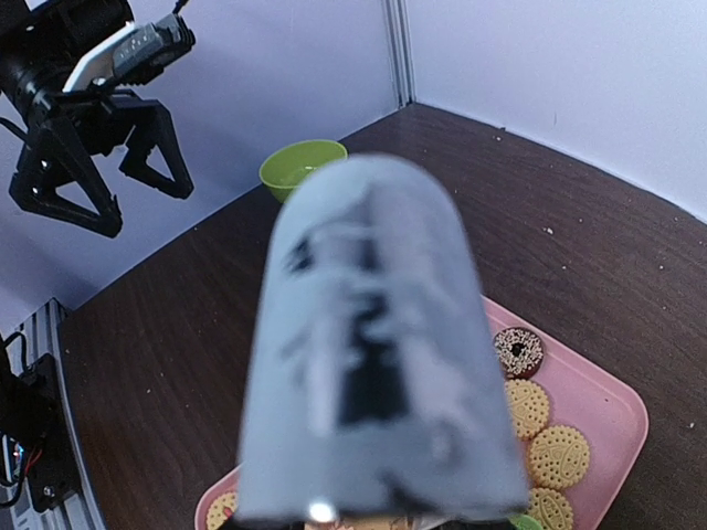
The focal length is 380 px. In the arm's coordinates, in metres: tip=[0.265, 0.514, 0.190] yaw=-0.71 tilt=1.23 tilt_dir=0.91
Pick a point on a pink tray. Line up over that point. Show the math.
Pink tray: pixel (590, 400)
Where the gripper would land: (404, 525)
Offset right in the picture ≈ 0.154 m
Offset up in the picture ≈ 0.071 m
Picture right, in the arm's axes = (cos(yaw), sin(yaw)) = (cos(-0.71), sin(-0.71)) = (0.758, -0.652)
Picture up, in the arm's axes = (-sin(yaw), cos(yaw)) = (0.652, 0.758)
Move = offset right * picture right + offset up * picture up = 0.154 * (0.758, -0.652) + 0.071 * (0.652, 0.758) = (0.163, -0.047) m
Goal = tip + move = (0.265, 0.514) + (0.163, -0.047) = (0.428, 0.467) m
Distance to move = sqrt(0.163^2 + (-0.047)^2) = 0.170 m
Lined up already (within 0.02 m)? 0.170 >= 0.02, so no
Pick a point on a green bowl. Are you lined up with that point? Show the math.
Green bowl: pixel (288, 166)
Where the gripper would land: (404, 525)
Offset right in the picture ≈ -0.115 m
Offset up in the picture ≈ 0.418 m
Picture right, in the arm's axes = (cos(yaw), sin(yaw)) = (cos(-0.71), sin(-0.71)) = (0.758, -0.652)
Picture up, in the arm's axes = (-sin(yaw), cos(yaw)) = (0.652, 0.758)
Move = offset right * picture right + offset up * picture up = -0.115 * (0.758, -0.652) + 0.418 * (0.652, 0.758) = (0.185, 0.392) m
Goal = tip + move = (0.265, 0.514) + (0.185, 0.392) = (0.450, 0.906) m
Distance to move = sqrt(0.185^2 + 0.392^2) = 0.433 m
Lined up (within 0.02 m)? 0.433 >= 0.02, so no
